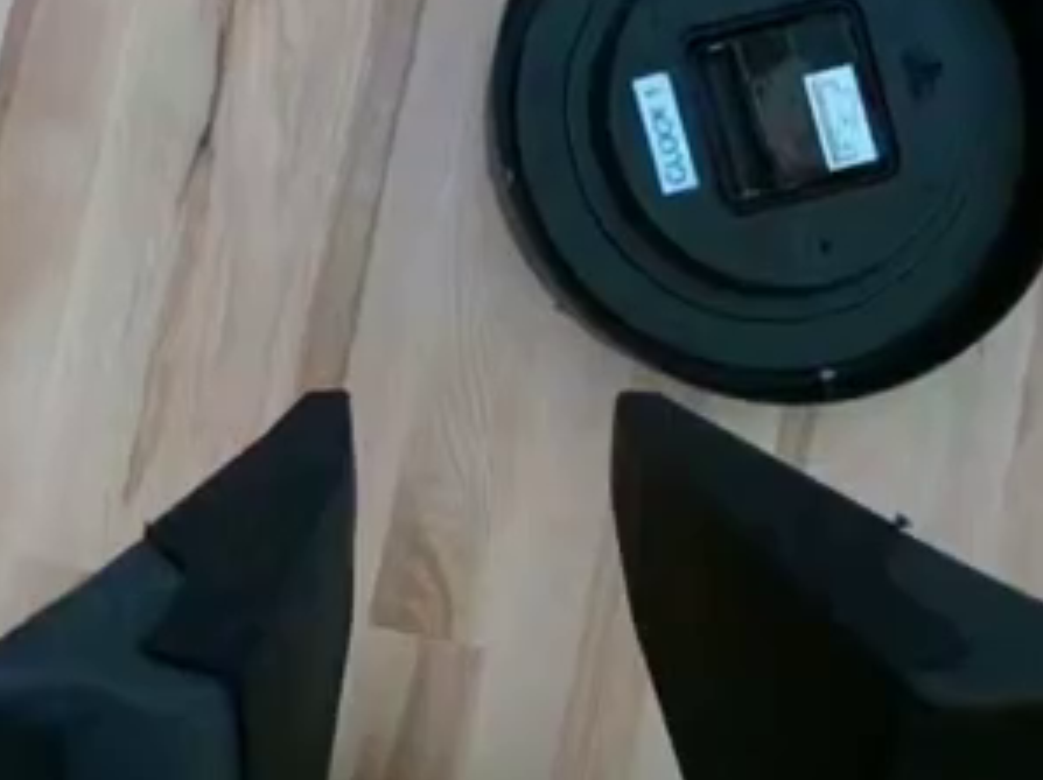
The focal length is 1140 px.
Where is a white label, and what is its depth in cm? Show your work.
Position in the image: (838, 103)
Endpoints: (828, 73), (855, 167)
Size in the image = √((855 − 828)² + (167 − 73)²) = 98 px
True size ≈ 3.4 cm
Distance = focal length × true size ÷ size in the image = 1140 × 3.4 ÷ 98 = 39.6 cm
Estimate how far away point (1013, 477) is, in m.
0.418
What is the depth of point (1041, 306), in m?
0.422
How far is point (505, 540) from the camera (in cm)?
41.0
